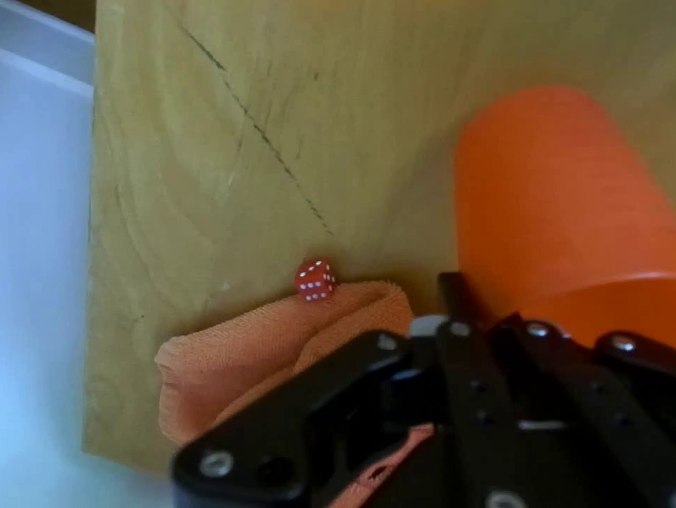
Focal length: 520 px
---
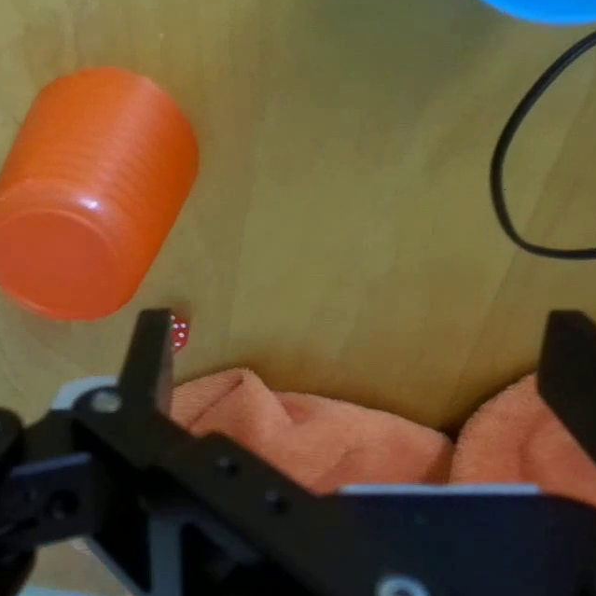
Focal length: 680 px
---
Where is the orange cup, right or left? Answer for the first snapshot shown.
Right.
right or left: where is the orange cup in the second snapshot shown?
Left.
